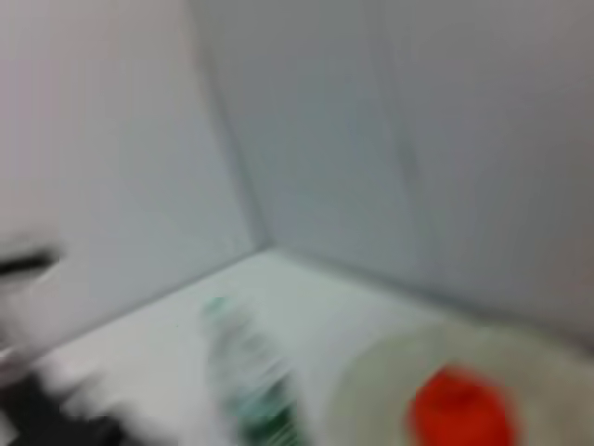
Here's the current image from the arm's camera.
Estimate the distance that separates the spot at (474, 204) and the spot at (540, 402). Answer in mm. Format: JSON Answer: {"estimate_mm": 199}
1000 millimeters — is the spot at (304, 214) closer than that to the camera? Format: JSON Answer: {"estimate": true}
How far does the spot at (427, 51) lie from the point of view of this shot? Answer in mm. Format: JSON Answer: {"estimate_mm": 538}
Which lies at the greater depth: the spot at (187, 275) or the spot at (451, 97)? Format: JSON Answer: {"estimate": "spot at (187, 275)"}
